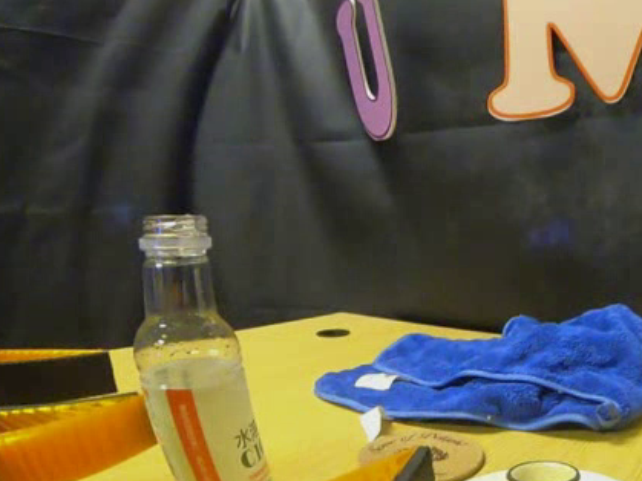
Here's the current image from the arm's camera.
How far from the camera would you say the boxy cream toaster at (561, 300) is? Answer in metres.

I can't spot any boxy cream toaster.

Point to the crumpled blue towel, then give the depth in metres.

(500, 369), 0.403 m

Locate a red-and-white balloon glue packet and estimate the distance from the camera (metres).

The camera can't see the red-and-white balloon glue packet from here.

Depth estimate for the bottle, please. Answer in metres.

The camera sees the bottle at a depth of 0.252 m.

